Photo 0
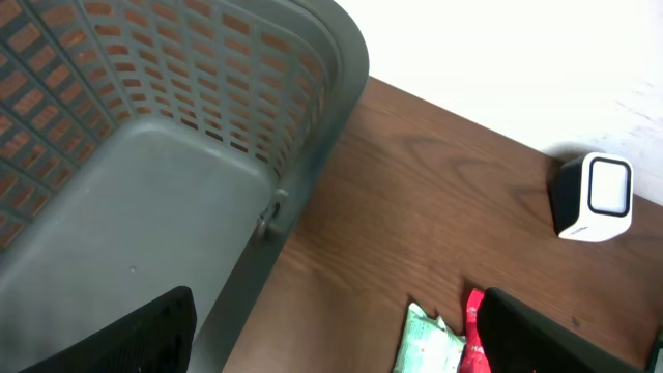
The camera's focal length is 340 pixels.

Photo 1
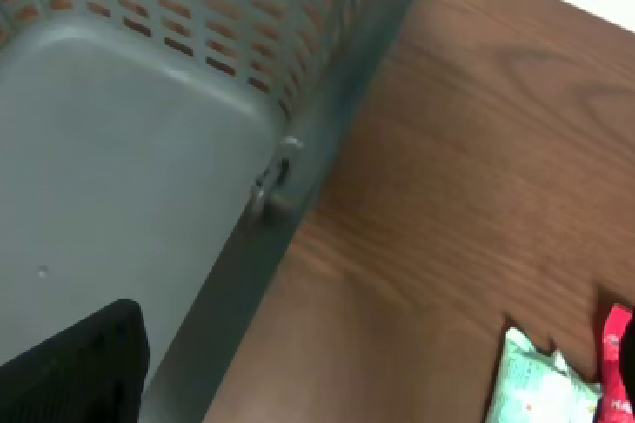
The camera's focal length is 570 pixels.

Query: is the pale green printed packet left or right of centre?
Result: right
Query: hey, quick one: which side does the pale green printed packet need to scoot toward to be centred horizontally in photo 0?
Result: left
